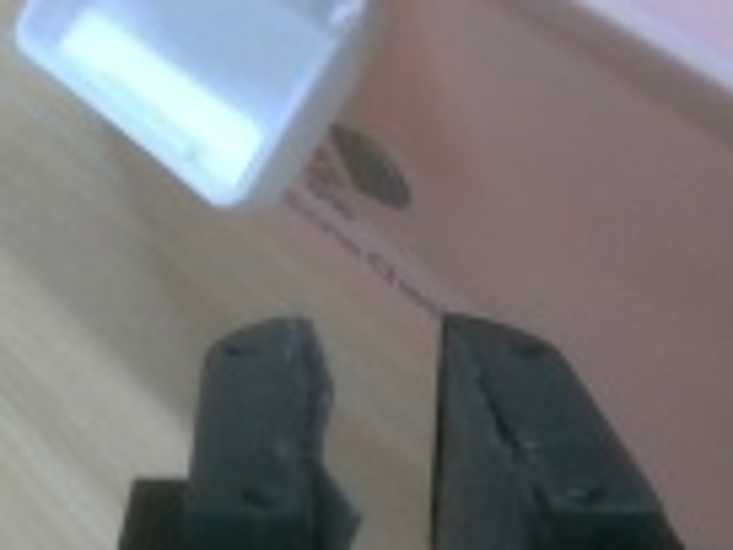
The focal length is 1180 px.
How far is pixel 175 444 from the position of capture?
236 millimetres

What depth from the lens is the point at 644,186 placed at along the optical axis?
0.123 meters

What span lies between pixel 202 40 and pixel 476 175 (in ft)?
0.122

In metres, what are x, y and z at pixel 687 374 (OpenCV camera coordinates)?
(0.035, 0.011, 0.133)

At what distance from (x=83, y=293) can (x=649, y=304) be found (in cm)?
15.9

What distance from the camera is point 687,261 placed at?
0.421ft

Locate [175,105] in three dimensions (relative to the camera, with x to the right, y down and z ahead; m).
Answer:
(-0.024, -0.021, 0.145)

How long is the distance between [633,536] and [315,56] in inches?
2.96

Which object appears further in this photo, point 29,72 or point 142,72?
point 29,72

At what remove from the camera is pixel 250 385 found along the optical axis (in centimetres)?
9.1

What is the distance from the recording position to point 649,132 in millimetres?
116

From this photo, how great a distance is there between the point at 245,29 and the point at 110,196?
0.136 meters

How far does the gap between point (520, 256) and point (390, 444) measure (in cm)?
8.7

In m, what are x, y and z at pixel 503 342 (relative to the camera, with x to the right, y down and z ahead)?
(0.011, 0.006, 0.098)

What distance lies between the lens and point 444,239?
171mm

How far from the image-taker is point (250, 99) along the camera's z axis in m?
0.140

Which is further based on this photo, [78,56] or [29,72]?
[29,72]

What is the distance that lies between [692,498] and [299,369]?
95 mm

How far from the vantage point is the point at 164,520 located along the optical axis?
81 millimetres

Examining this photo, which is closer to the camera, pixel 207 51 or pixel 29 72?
pixel 207 51

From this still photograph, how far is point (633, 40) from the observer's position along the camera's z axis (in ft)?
0.356
